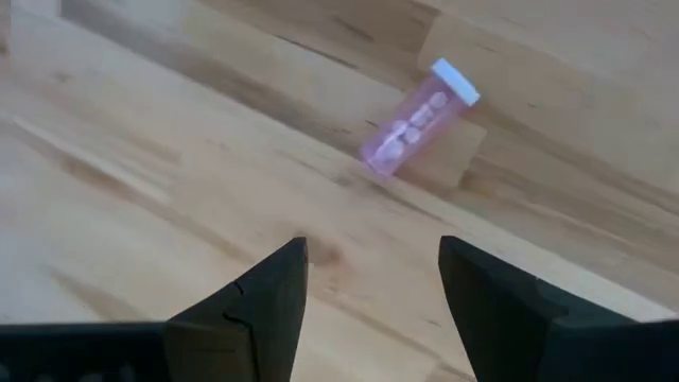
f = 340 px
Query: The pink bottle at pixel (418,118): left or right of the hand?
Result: right
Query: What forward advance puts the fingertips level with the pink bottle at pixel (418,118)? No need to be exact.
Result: 9 cm
